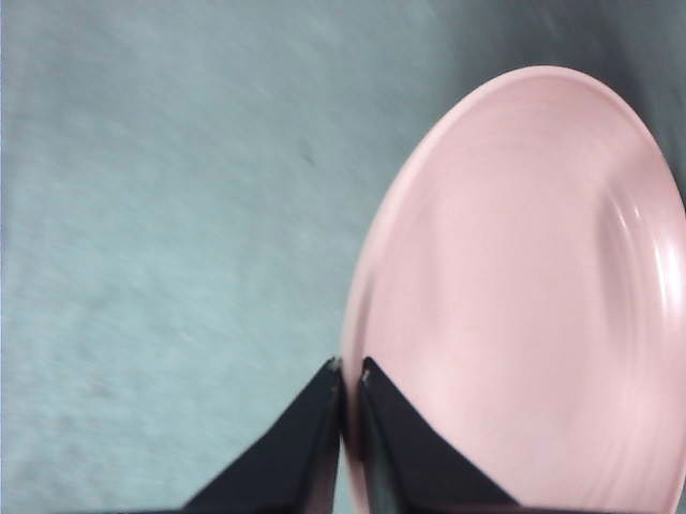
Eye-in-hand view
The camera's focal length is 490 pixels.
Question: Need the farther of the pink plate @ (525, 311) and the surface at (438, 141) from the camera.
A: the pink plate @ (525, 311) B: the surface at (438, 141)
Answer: A

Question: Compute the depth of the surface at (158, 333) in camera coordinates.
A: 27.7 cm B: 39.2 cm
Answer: B

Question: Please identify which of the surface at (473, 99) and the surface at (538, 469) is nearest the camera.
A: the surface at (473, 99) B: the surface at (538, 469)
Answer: A

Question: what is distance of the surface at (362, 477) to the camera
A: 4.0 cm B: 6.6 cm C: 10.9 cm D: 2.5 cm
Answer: C

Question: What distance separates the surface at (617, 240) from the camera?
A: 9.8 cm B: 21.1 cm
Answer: B

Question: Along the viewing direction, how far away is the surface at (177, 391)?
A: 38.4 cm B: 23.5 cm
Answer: A

